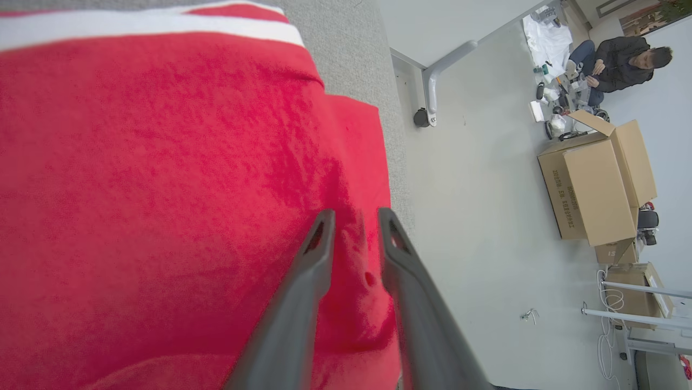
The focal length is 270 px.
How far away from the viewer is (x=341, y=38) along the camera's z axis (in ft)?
0.847

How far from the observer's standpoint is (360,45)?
0.904 feet

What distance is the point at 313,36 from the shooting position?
0.768 feet

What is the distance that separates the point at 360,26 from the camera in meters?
0.282

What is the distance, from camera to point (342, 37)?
0.848ft

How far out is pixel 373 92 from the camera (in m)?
0.270
